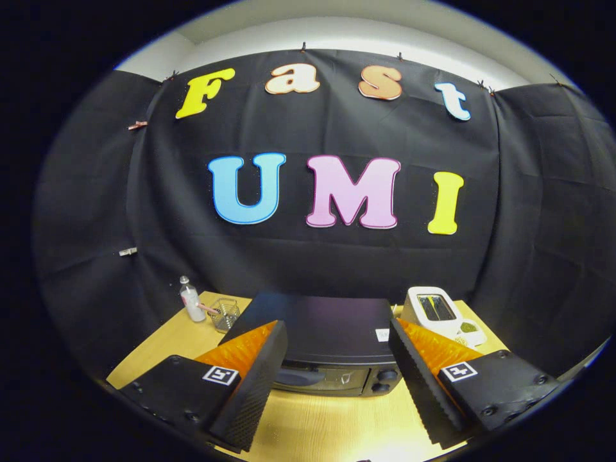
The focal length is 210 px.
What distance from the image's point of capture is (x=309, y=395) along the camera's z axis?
0.34 meters

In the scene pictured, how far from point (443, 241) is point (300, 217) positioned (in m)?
0.65

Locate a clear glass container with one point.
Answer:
[225,315]

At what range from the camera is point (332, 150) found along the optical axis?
758 millimetres

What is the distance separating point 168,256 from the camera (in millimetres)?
859

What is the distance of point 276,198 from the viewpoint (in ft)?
2.64

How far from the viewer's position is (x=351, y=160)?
76.2 centimetres

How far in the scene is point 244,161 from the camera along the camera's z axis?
30.57 inches

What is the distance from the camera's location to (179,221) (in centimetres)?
82.7

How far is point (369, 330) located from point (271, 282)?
0.60 meters

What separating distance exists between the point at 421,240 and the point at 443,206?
205 mm

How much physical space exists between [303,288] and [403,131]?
88.1cm

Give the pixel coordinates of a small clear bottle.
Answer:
(191, 300)

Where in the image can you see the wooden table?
(314, 430)

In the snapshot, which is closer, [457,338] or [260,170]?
[457,338]

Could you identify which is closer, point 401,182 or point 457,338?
point 457,338

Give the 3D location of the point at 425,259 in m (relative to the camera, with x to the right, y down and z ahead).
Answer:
(0.521, 0.144, 0.823)

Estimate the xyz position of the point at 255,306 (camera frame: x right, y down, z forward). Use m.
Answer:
(-0.125, 0.194, 0.441)

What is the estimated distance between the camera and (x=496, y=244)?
2.476 ft

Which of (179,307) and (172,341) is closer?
(172,341)
